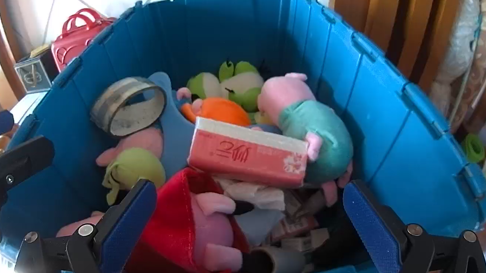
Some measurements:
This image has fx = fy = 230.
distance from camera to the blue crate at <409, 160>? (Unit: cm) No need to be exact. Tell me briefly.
The depth of the blue crate at <409, 160> is 16 centimeters.

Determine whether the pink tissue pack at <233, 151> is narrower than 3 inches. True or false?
True.

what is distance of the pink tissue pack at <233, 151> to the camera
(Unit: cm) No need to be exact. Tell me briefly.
The distance between the lens and the pink tissue pack at <233, 151> is 20 centimeters.

